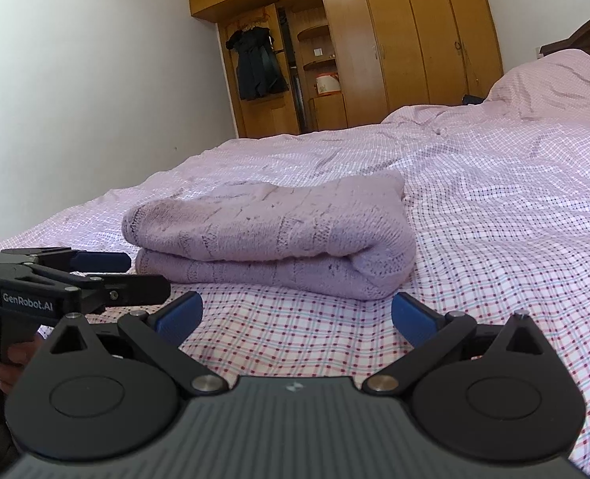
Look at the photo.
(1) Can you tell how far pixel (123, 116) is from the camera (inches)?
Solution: About 86.8 in.
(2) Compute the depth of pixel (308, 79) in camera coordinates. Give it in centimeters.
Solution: Maybe 340.1 cm.
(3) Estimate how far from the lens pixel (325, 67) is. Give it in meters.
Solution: Looks like 3.195 m.
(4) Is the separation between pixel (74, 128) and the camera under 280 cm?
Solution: Yes
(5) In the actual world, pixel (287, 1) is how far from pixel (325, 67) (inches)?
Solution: Roughly 40.1 in in a straight line.
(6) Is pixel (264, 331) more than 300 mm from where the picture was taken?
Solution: No
